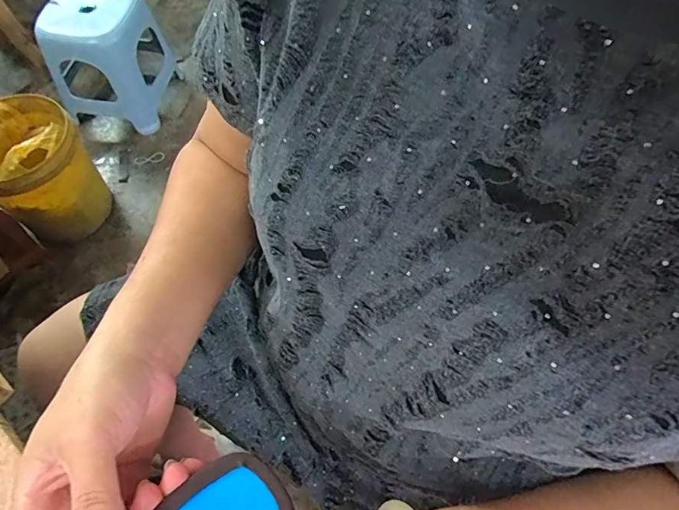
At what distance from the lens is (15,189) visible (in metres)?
0.92

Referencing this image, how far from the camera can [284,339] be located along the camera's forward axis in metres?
0.32

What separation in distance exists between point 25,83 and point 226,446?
1613mm

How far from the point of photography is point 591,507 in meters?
0.24

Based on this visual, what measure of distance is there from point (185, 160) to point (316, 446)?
0.27m

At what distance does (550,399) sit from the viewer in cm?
17.8

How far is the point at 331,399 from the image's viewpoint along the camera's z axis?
0.30m

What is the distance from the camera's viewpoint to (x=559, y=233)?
0.568 feet

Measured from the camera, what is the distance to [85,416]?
199mm

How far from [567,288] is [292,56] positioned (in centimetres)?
15.2

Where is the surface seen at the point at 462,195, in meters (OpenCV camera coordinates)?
(0.050, -0.024, 0.189)

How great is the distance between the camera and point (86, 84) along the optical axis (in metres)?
1.40

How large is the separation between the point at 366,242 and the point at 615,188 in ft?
0.34

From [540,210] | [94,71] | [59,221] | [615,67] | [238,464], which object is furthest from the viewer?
[94,71]

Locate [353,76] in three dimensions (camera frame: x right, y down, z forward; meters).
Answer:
(0.005, -0.078, 0.200)

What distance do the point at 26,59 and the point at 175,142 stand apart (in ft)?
1.87

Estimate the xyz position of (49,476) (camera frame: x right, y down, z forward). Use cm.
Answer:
(-14.1, 10.8, 19.7)

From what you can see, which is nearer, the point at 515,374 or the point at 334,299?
the point at 515,374

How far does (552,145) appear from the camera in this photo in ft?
0.55

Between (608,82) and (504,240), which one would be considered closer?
(608,82)

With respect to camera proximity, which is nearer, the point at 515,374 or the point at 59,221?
the point at 515,374

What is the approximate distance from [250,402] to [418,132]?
350mm

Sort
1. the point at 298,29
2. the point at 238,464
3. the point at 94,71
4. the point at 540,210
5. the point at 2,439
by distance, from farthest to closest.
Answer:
the point at 94,71 > the point at 2,439 > the point at 238,464 > the point at 298,29 > the point at 540,210
